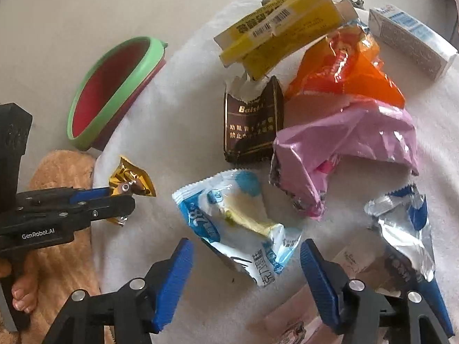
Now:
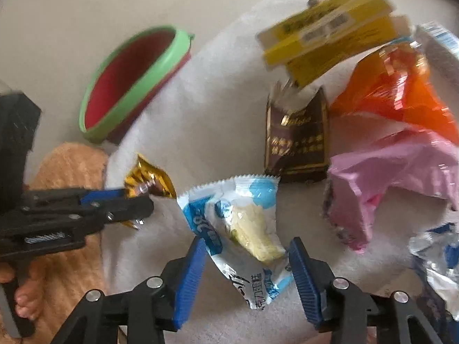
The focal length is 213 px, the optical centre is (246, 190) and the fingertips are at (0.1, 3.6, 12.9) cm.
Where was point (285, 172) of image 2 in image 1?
[243, 153]
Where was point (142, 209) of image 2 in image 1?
[124, 207]
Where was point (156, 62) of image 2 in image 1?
[133, 71]
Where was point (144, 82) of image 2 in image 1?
[123, 90]
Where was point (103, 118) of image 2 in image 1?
[89, 125]
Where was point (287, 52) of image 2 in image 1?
[240, 49]
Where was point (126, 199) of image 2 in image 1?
[109, 198]
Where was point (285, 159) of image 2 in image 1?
[243, 142]
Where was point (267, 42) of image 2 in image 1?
[223, 42]
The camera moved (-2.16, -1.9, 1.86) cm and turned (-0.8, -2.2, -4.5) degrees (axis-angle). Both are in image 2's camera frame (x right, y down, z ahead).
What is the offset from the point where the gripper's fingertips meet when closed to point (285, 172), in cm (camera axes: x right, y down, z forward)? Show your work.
Match in image 1: (243, 153)
Lens distortion: small
With the camera's turn undone = (243, 153) rotated by (0.8, 2.2, 4.5) degrees = (254, 150)
Disparity in x = 254 - 285 = -31 px
Pixels from centre = 254 - 246 = 8 px
Depth = (focal length × move right - pixels from centre × move ahead) / disparity = (213 × (-2.16) - 8 × 1.86) / (-31) = (-460.08 - 14.88) / (-31) = -474.96 / (-31) = 15.3 cm
Right of the camera = (x - centre x) × depth / focal length = (285 - 246) × 15.3 / 213 = 2.8 cm
Down from the camera = (y - centre y) × depth / focal length = (172 - 190) × 15.3 / 213 = -1.3 cm
From the fingertips = (right, down, depth) - fingertips = (2.8, -1.3, 15.3) - (0.1, 3.6, 12.9) = (2.7, -4.9, 2.4) cm
Is that point where the fingertips would close? no
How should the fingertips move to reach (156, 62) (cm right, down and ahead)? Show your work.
Match in image 1: (133, 71)
Lens distortion: too large to triangulate
Depth by eye ≈ 21.7 cm
Right of the camera ≈ -11.4 cm
Down from the camera ≈ -16.2 cm
From the fingertips = (right, down, depth) - fingertips = (-11.4, -16.2, 21.7) - (0.1, 3.6, 12.9) = (-11.5, -19.8, 8.8) cm
Is that point where the fingertips would close? no
